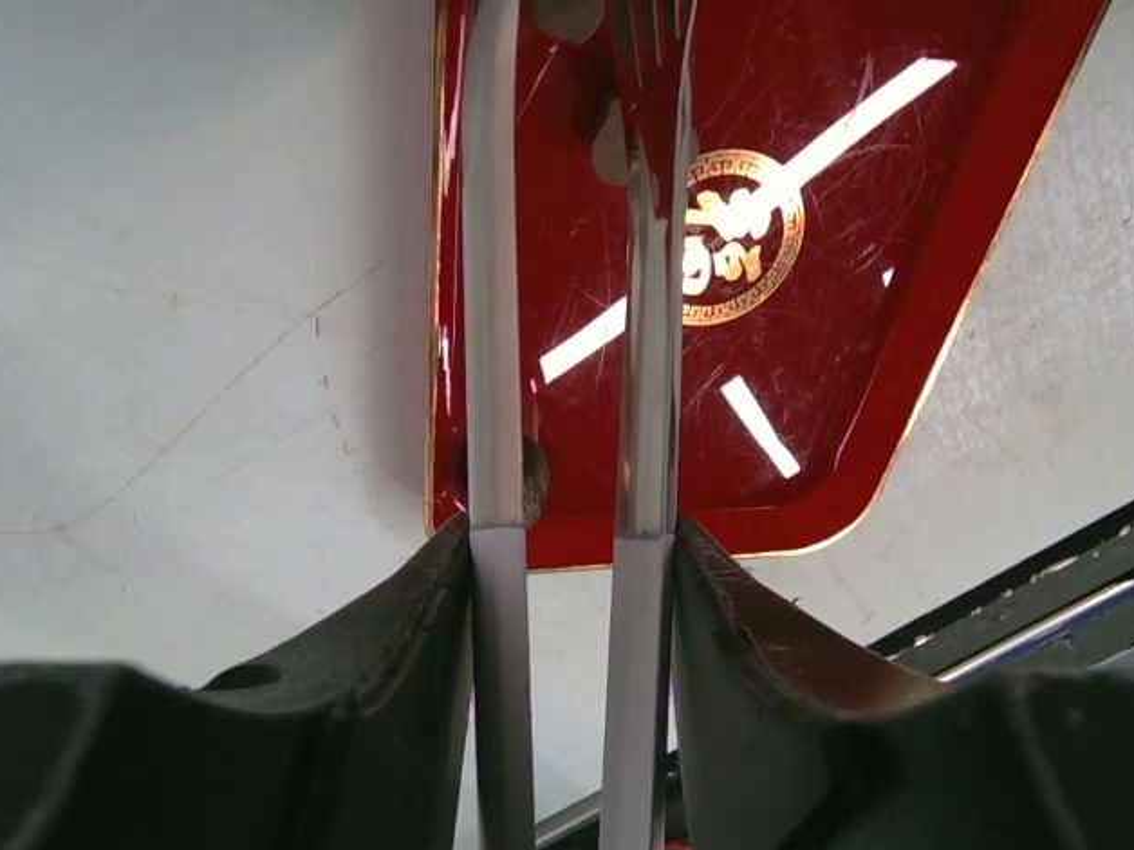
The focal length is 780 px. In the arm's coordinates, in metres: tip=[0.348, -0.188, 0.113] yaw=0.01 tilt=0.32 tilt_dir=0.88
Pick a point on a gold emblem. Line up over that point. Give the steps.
Gold emblem: at (743, 244)
Spot straight below the gripper: (574, 527)
Error right in the picture ≈ 0.073 m
Error up in the picture ≈ 0.009 m
Picture right, in the arm's axes = (cos(yaw), sin(yaw)) = (cos(0.01), sin(0.01)) = (1.000, 0.010)
Picture up, in the arm's axes = (-sin(yaw), cos(yaw)) = (-0.010, 1.000)
Move = error right · picture right + error up · picture up = 0.073 · (1.000, 0.010) + 0.009 · (-0.010, 1.000) = (0.073, 0.010) m
Target = tip + move = (0.348, -0.188) + (0.073, 0.010) = (0.421, -0.178) m
Distance to move = √(0.073² + 0.010²) = 0.074 m
Lined up already (within 0.02 m)? 0.074 ≥ 0.02, so no
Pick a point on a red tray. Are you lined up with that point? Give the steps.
Red tray: at (892, 94)
Spot straight below the gripper: (574, 527)
Error right in the picture ≈ 0.113 m
Error up in the picture ≈ 0.051 m
Picture right, in the arm's axes = (cos(yaw), sin(yaw)) = (cos(0.01), sin(0.01)) = (1.000, 0.010)
Picture up, in the arm's axes = (-sin(yaw), cos(yaw)) = (-0.010, 1.000)
Move = error right · picture right + error up · picture up = 0.113 · (1.000, 0.010) + 0.051 · (-0.010, 1.000) = (0.112, 0.052) m
Target = tip + move = (0.348, -0.188) + (0.112, 0.052) = (0.460, -0.136) m
Distance to move = √(0.112² + 0.052²) = 0.123 m
Lined up (within 0.02 m)? 0.123 ≥ 0.02, so no
